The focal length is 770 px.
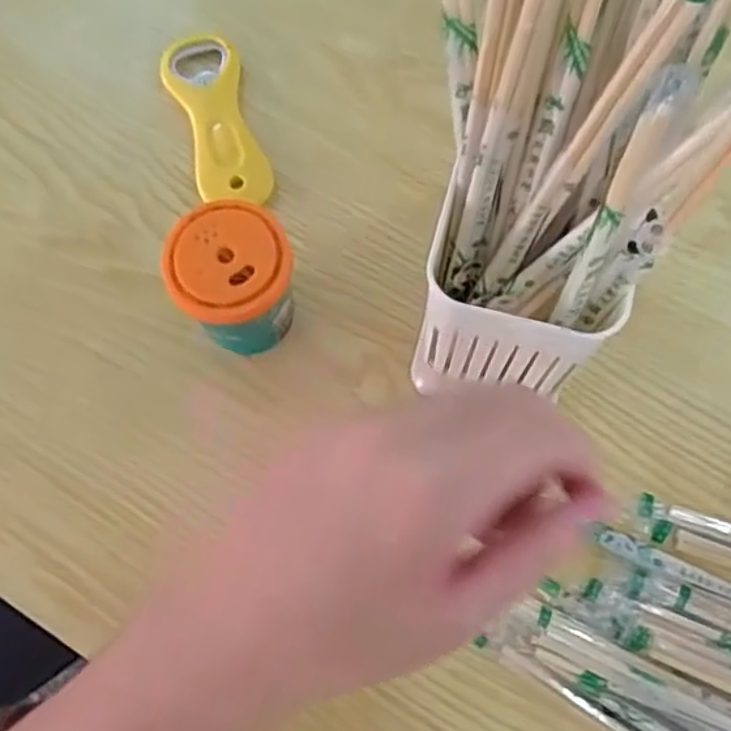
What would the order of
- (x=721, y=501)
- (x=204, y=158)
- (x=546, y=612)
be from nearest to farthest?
(x=546, y=612) < (x=721, y=501) < (x=204, y=158)

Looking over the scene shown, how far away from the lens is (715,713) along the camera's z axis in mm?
334

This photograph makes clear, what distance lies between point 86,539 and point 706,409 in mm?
332

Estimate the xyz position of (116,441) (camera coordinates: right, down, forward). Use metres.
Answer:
(-0.133, 0.041, 0.409)

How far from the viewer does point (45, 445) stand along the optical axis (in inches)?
15.85

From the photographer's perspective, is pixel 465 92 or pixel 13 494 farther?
pixel 13 494

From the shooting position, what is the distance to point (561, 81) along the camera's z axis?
0.859 ft

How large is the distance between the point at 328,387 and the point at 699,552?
20.0cm

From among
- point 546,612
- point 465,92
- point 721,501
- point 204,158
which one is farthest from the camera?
point 204,158

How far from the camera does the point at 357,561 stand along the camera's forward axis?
0.227 meters

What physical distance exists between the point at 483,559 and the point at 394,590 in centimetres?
2.9

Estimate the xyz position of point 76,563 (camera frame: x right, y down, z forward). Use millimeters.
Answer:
(-149, 102, 391)

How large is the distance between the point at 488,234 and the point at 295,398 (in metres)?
0.144

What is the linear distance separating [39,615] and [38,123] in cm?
28.3

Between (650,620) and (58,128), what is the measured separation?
0.419 metres

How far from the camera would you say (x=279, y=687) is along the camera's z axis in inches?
9.20

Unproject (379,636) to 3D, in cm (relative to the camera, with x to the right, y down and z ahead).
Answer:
(0.4, 8.2, 23.3)

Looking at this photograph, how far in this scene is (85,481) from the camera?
1.318 ft

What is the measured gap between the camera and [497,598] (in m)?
0.238

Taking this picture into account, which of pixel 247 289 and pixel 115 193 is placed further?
pixel 115 193

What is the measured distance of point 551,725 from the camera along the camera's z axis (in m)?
0.354

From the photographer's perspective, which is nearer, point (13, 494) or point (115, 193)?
point (13, 494)

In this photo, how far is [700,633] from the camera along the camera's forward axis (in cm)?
35.1
